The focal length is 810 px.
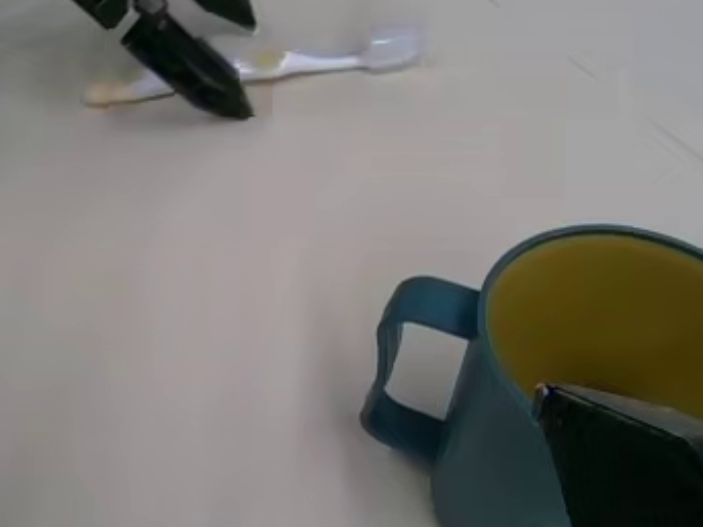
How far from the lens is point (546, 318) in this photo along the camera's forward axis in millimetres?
253

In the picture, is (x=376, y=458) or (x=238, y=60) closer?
(x=376, y=458)

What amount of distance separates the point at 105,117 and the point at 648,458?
1.194 ft

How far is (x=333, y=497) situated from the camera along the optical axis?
275 millimetres

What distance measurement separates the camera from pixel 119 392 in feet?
0.964

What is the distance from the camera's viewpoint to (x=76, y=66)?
42.4 cm

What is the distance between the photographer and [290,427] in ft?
0.956

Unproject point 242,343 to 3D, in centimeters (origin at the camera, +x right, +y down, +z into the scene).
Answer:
(-4.3, 3.1, 31.5)

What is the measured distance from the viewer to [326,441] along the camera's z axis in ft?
0.948

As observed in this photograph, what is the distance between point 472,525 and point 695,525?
182 millimetres

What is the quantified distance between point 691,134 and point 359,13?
189 mm

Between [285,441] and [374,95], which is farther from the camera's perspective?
[374,95]

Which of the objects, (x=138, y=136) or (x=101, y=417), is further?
(x=138, y=136)

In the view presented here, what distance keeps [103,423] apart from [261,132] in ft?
0.582

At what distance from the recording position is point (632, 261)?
0.804 ft

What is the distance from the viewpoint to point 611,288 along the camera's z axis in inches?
9.85

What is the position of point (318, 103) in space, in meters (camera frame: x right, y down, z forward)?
(-0.018, -0.081, 0.425)

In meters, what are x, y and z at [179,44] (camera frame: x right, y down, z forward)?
(-0.079, -0.099, 0.371)

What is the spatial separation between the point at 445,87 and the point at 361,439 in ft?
0.734

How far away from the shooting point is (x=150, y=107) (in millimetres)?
408
